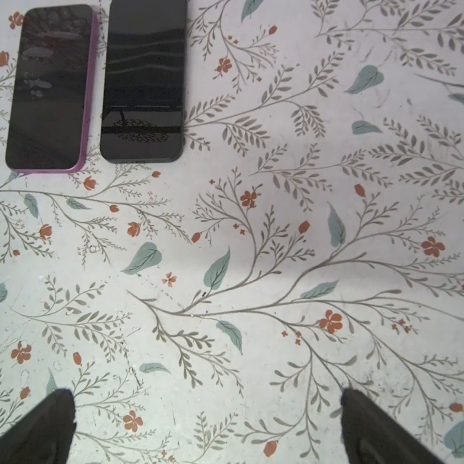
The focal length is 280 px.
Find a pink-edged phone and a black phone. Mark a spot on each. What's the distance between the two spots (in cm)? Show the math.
Pink-edged phone: pixel (49, 116), depth ≈ 24.6 cm
Black phone: pixel (145, 69), depth ≈ 24.3 cm
Difference across the image ≈ 9.2 cm
Depth difference = 24.6 − 24.3 = 0.3 cm
Distance = √(difference across the image² + depth difference²) = √(9.2² + 0.3²) = 9.2 cm
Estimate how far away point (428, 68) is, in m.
0.225
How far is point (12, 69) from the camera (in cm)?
26.7
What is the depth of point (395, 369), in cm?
19.9
